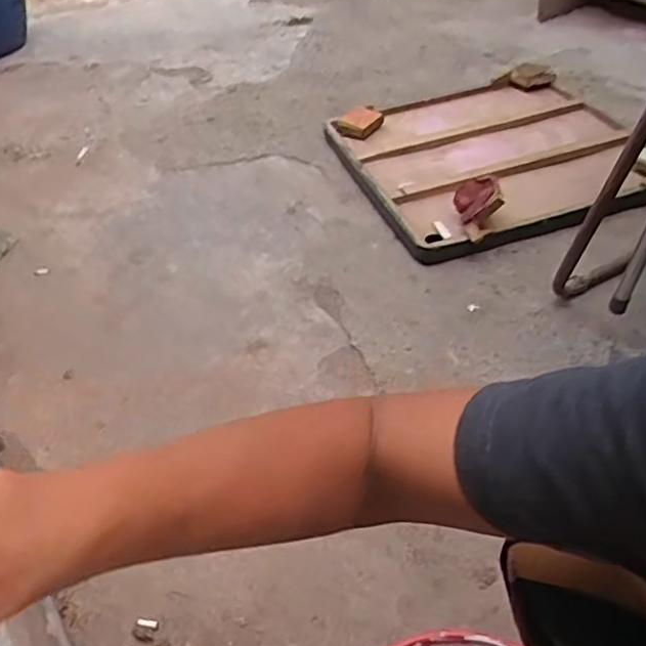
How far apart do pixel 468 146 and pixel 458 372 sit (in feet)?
2.442

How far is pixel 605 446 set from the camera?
0.891ft

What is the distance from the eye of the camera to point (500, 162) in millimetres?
1491

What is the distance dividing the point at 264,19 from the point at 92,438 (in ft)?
6.344

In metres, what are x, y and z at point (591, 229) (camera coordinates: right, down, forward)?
(0.416, -0.144, 1.038)

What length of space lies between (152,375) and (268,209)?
0.528m

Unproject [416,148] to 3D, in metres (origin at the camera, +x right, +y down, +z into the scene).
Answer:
(0.223, -0.416, 1.618)

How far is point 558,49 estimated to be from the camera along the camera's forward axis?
6.726 feet

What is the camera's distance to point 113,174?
1.671 metres

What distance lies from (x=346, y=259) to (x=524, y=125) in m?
0.715

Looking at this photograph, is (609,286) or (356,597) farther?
(609,286)

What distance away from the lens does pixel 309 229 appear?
1407mm

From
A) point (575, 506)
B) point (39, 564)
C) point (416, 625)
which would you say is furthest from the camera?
point (416, 625)

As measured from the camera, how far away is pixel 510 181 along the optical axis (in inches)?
56.83

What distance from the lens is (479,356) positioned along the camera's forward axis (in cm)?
109.4

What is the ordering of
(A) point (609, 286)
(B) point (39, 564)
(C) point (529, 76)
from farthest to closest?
(C) point (529, 76)
(A) point (609, 286)
(B) point (39, 564)

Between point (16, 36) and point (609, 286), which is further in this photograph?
point (16, 36)

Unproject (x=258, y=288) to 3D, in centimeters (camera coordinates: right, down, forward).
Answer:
(-12.2, -6.6, 128.7)

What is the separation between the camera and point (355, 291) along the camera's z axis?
1.243 metres

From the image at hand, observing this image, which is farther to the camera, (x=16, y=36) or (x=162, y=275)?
(x=16, y=36)

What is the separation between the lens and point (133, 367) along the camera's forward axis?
3.552ft

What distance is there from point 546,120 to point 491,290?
2.383 feet

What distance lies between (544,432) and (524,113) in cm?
162.0
